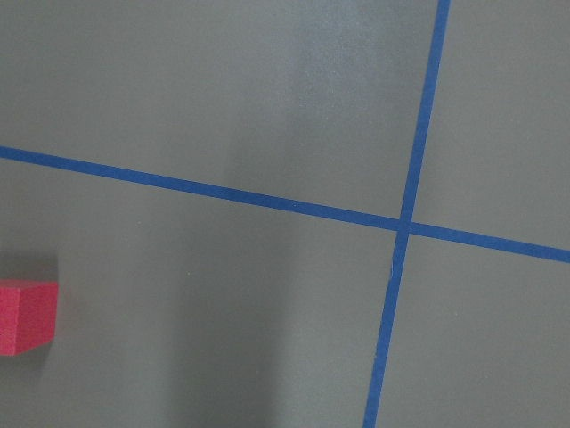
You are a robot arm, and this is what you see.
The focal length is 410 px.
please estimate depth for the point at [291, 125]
14 inches.
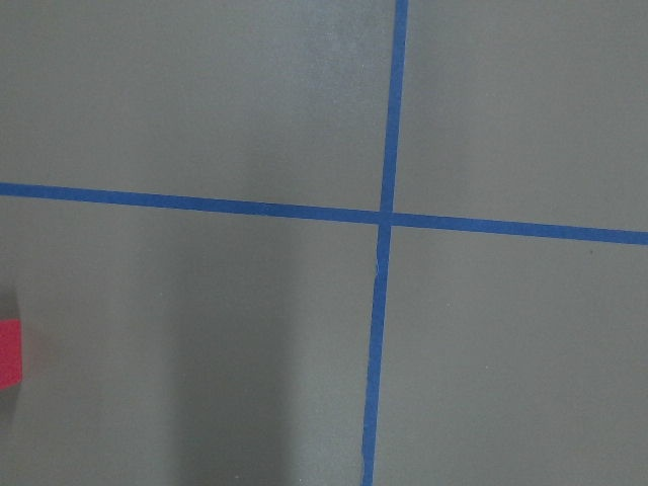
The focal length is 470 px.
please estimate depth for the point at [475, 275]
15 inches.
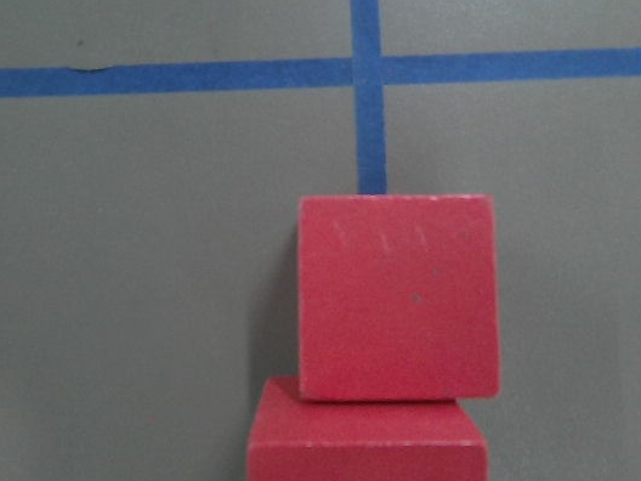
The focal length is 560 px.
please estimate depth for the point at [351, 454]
5 inches.
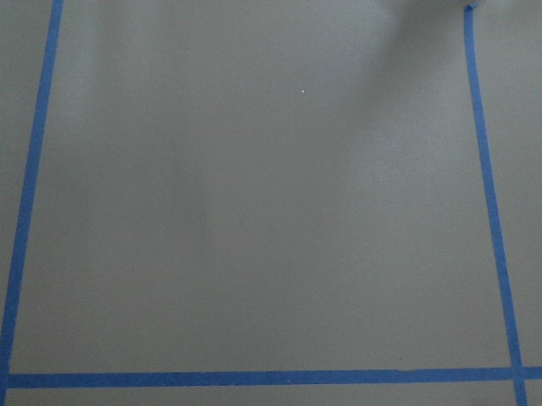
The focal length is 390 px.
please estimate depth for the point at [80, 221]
13 inches.
